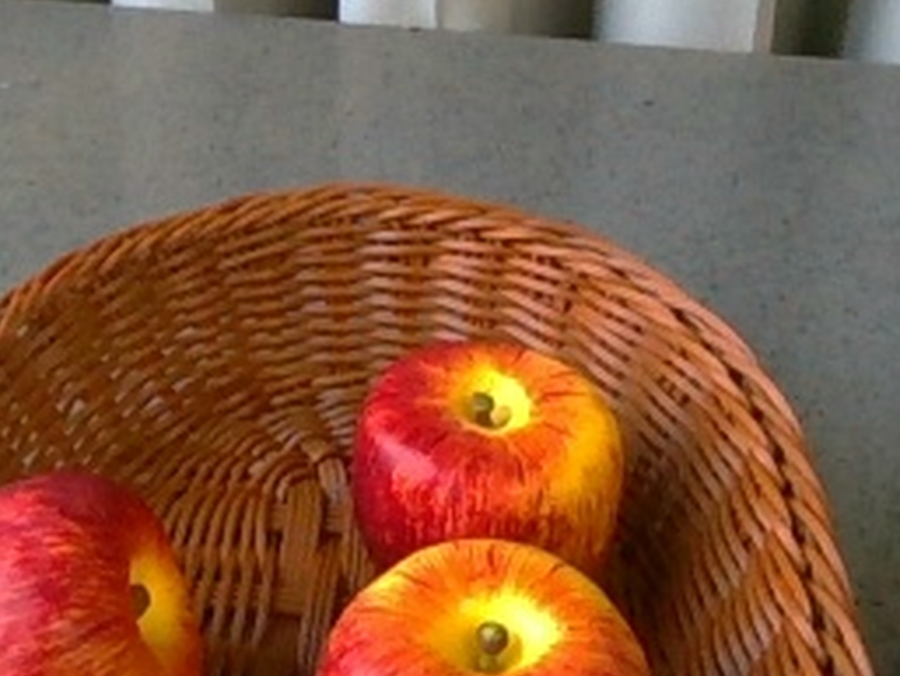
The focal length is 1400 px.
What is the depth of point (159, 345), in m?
0.428
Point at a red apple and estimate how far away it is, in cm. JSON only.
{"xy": [481, 439], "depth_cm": 33.4}
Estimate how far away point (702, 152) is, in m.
0.607
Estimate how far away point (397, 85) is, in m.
0.654
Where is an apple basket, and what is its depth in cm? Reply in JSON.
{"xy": [194, 359], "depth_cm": 43.5}
